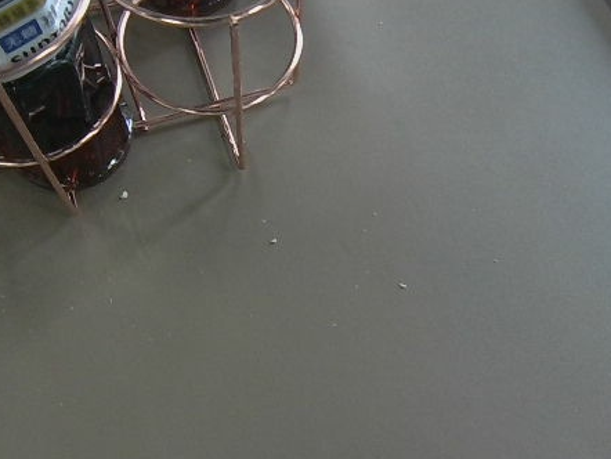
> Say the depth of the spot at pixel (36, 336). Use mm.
approximately 302 mm
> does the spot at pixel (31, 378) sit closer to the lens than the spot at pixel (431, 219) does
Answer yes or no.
yes
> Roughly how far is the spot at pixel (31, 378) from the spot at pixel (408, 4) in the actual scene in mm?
approximately 302 mm
